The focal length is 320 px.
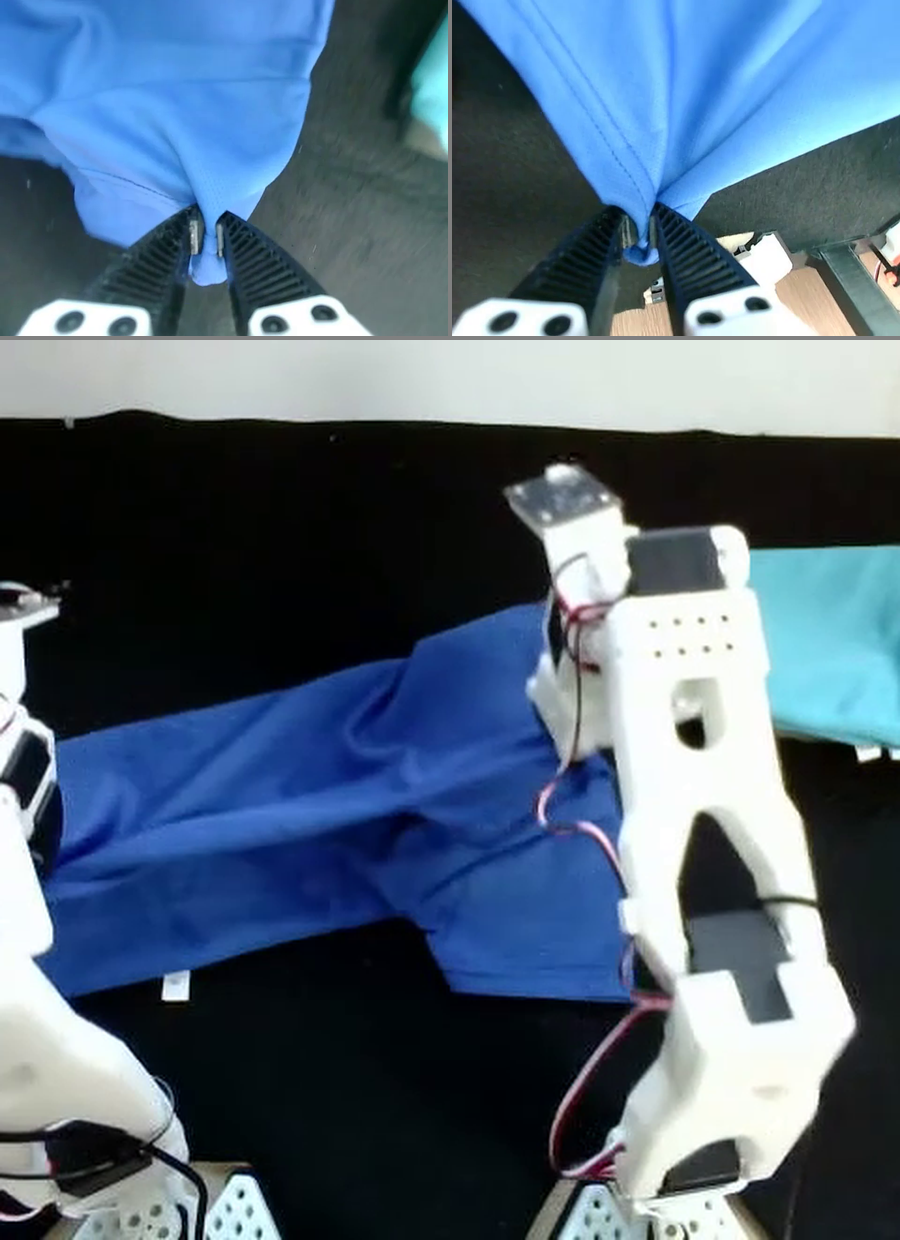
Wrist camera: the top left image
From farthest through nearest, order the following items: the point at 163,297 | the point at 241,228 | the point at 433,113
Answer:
the point at 433,113 > the point at 241,228 > the point at 163,297

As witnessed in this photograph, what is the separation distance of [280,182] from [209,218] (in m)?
0.10

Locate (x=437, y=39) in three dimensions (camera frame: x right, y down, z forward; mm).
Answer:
(115, -69, 168)

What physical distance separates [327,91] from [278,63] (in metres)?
0.04

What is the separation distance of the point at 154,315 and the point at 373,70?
0.19 meters

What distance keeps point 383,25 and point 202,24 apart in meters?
0.11

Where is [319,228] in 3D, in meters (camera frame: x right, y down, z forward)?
(0.072, 0.045, 0.237)

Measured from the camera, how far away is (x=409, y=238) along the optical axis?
24.0cm

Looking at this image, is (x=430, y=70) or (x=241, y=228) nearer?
(x=241, y=228)

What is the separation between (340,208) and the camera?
0.757 feet

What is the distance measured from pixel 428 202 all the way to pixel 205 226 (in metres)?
0.18

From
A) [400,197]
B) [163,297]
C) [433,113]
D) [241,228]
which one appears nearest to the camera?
[163,297]

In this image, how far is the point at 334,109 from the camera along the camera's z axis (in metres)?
0.20

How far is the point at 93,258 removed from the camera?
25.0cm

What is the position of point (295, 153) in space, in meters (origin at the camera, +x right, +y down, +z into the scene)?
(0.049, -0.010, 0.216)

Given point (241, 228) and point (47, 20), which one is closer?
point (241, 228)

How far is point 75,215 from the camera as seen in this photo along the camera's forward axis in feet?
0.78

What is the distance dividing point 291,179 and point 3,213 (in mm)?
211

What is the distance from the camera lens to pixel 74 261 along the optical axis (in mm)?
252

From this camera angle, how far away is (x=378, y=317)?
0.27m

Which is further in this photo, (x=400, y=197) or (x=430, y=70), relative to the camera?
(x=400, y=197)

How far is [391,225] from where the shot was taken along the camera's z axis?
0.774ft

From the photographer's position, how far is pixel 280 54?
179 mm
